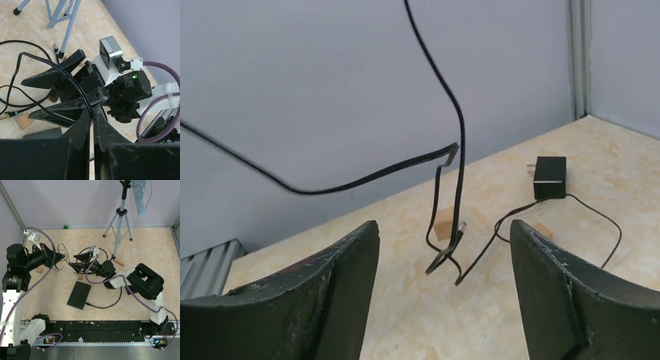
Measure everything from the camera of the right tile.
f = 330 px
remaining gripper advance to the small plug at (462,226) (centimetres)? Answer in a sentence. Along the gripper's pointing direction, the small plug at (462,226) lies ahead of the fingertips by 16.6 cm.
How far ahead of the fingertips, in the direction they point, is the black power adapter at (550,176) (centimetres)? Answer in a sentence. The axial distance from the jaws to the black power adapter at (550,176) is 22.2 cm.
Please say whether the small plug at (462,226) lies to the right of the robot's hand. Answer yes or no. Yes.
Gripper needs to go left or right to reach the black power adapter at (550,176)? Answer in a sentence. To bring the tool in line with the black power adapter at (550,176), nudge it right.
